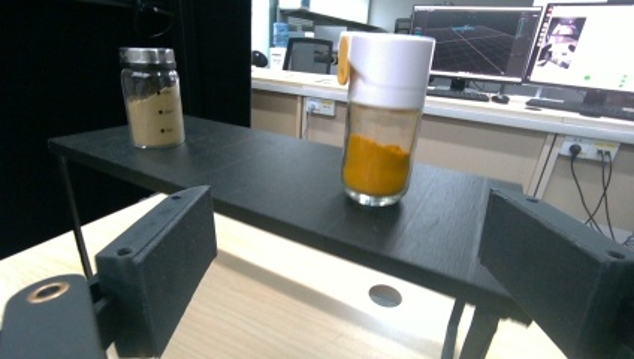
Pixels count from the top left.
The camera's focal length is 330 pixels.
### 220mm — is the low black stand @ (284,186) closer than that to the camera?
no

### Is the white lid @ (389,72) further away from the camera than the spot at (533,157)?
no

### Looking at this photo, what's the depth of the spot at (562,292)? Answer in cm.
7.2

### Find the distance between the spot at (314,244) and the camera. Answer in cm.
24.5

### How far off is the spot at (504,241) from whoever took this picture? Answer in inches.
3.6

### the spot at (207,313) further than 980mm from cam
no

